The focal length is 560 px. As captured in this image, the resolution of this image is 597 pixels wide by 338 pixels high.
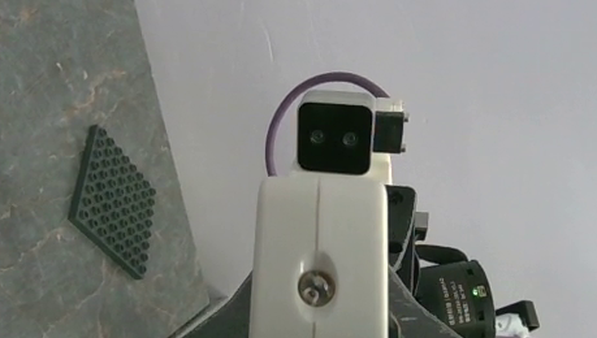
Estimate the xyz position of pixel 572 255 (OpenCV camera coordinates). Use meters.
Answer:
(0.405, 0.127, 0.796)

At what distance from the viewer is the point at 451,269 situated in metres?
0.348

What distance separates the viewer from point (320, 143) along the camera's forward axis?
1.022 ft

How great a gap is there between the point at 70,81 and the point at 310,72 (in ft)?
1.177

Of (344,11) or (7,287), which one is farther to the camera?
(344,11)

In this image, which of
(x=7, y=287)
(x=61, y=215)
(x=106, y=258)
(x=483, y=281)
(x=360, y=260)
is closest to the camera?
(x=360, y=260)

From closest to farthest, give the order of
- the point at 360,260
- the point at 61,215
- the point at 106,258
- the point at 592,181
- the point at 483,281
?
the point at 360,260 → the point at 483,281 → the point at 61,215 → the point at 106,258 → the point at 592,181

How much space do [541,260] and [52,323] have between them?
65.4cm

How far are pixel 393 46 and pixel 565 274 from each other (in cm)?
42.4

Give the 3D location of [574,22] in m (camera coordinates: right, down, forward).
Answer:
(0.394, -0.209, 0.786)

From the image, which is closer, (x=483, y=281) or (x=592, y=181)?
(x=483, y=281)

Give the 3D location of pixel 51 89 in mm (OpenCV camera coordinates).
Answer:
(-247, -80, 580)

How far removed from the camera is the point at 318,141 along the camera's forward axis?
12.26 inches

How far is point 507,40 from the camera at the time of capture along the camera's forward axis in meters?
0.803

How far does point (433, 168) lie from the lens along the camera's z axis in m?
0.828

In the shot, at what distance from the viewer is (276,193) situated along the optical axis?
85 millimetres

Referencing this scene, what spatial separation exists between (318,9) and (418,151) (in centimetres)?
26.0

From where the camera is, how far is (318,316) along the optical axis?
3.06 inches

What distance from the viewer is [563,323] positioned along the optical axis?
802 mm

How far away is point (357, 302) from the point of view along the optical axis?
3.09 inches

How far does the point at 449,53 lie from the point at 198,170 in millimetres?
416

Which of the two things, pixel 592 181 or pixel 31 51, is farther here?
pixel 592 181

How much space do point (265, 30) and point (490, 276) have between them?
0.503 m
